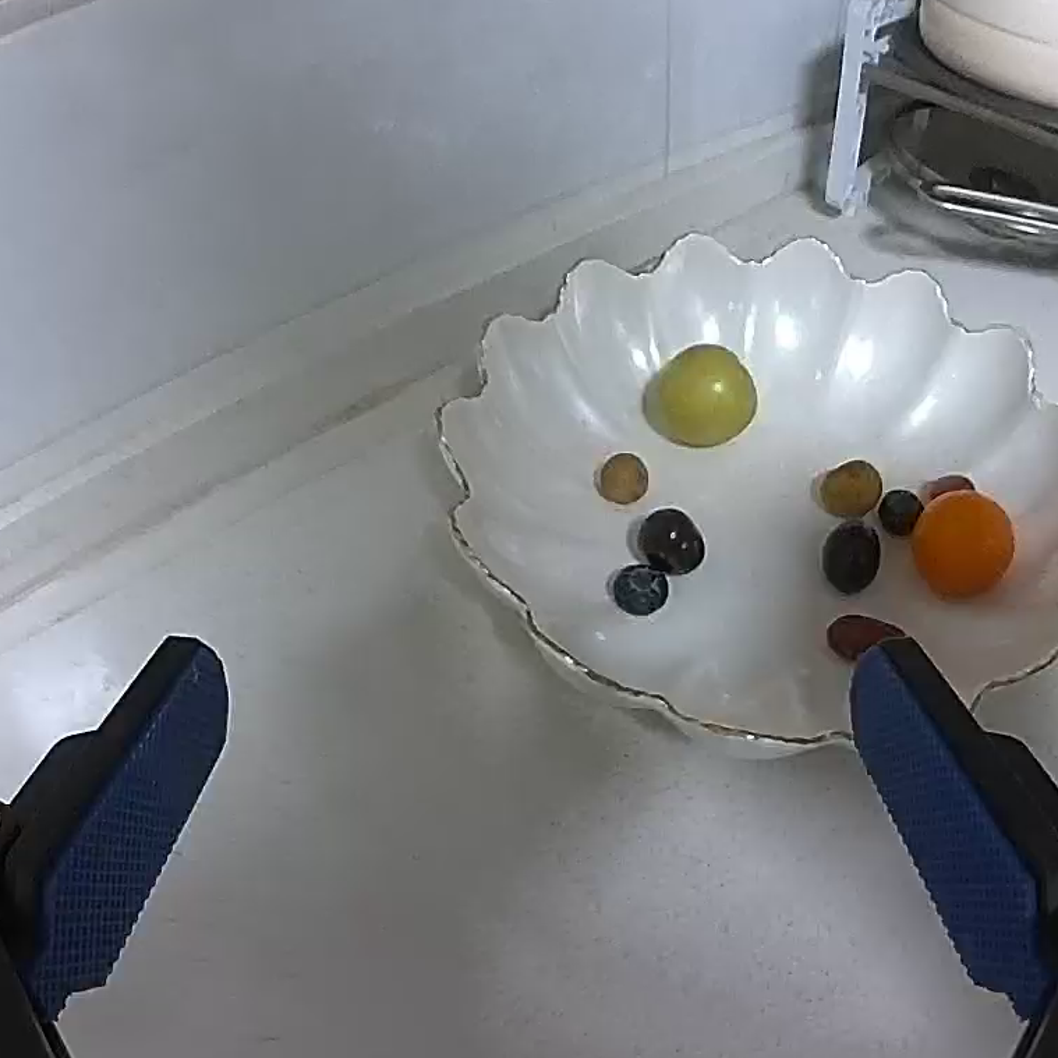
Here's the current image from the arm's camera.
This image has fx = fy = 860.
<question>Suppose the robot picks up the yellow-green round fruit at (699, 399), then the orange fruit at (962, 544). Which way does its hand move between the picks, right or left?</question>
<answer>right</answer>
<question>If a robot misplaced the orange fruit at (962, 544) onto the yellow-green round fruit at (699, 399)'s location, which direction in the image fixes it, left or right?</question>
<answer>right</answer>
